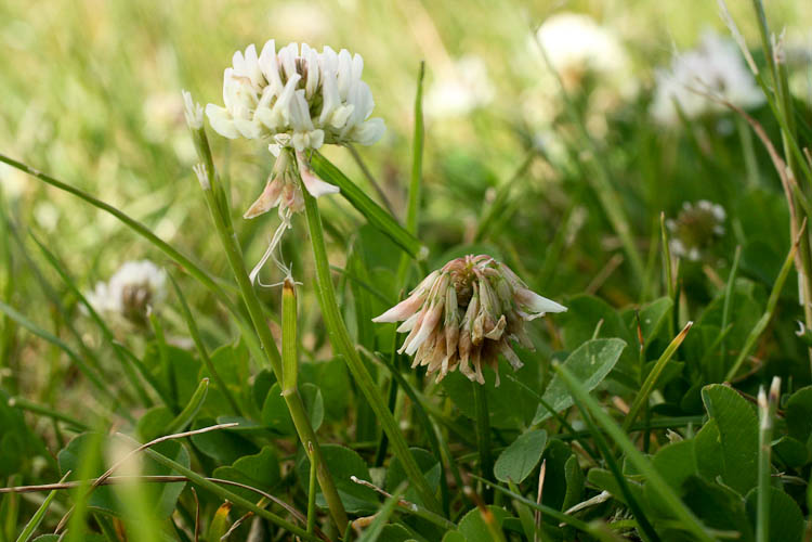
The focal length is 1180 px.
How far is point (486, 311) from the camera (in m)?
0.131
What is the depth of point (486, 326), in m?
0.131
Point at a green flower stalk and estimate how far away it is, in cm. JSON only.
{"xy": [256, 307], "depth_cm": 13.5}
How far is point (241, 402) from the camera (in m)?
0.173
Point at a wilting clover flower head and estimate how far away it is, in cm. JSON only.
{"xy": [467, 318], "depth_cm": 13.2}
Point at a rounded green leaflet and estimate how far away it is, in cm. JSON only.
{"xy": [521, 456], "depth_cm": 14.4}
